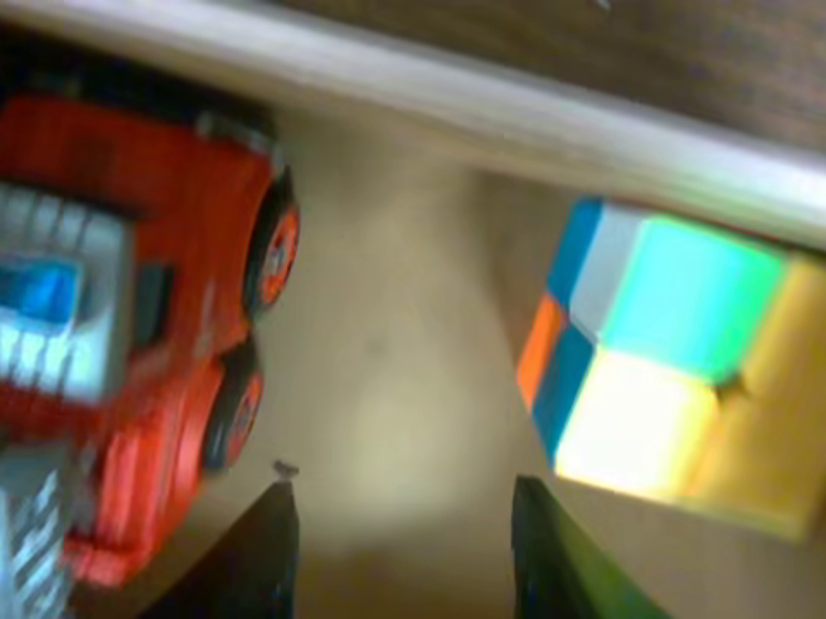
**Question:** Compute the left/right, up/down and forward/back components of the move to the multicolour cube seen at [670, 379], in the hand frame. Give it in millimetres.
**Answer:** Right 50 mm / up 18 mm / forward 14 mm.

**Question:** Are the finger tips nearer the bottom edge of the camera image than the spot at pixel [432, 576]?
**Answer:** No.

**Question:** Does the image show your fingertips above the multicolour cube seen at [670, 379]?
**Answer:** No.

